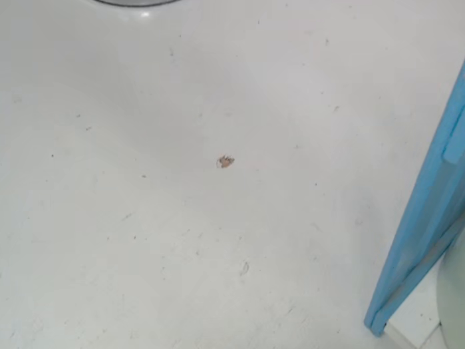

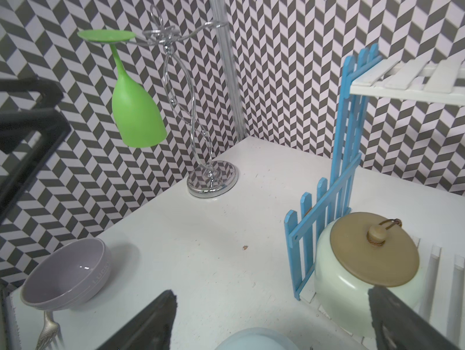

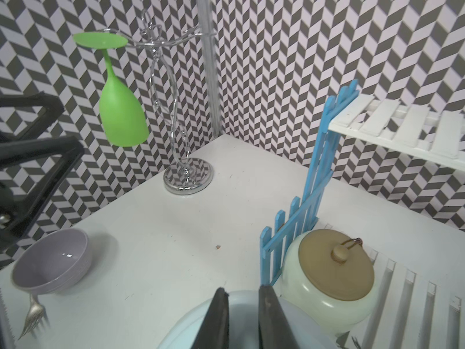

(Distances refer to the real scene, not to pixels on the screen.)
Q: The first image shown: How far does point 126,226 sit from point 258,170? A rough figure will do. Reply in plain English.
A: 9 cm or so.
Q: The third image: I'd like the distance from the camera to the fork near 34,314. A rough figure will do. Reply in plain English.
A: The camera is 33 cm from the fork near 34,314.
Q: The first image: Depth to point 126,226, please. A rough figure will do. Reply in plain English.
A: The camera is 27 cm from point 126,226.
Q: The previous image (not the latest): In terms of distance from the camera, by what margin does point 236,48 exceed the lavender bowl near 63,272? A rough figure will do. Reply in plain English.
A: Looks like 26 cm.
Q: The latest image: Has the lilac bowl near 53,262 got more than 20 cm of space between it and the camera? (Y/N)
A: Y
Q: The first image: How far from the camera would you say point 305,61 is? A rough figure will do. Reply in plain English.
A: 37 cm or so.
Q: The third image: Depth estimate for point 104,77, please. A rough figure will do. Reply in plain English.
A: I'd say 50 cm.
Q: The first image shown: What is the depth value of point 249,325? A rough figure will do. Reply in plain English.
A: Roughly 24 cm.
